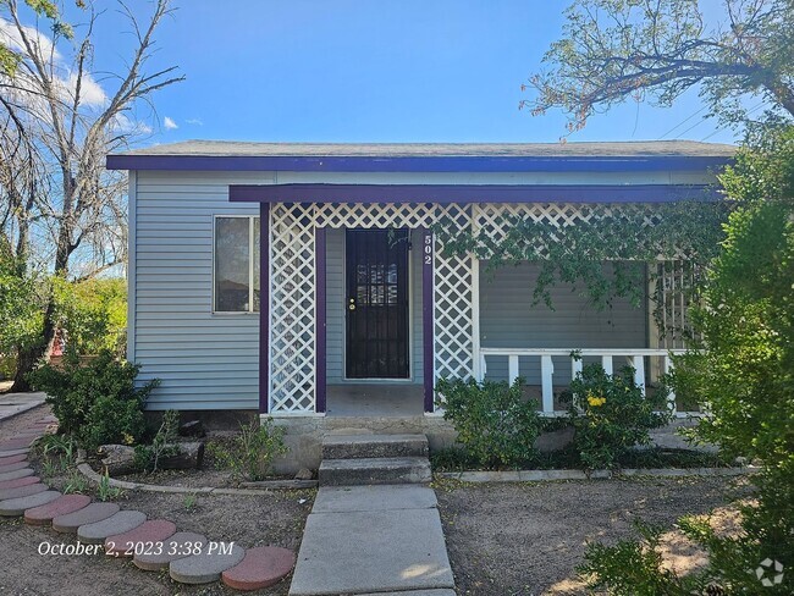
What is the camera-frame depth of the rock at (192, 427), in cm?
569.1
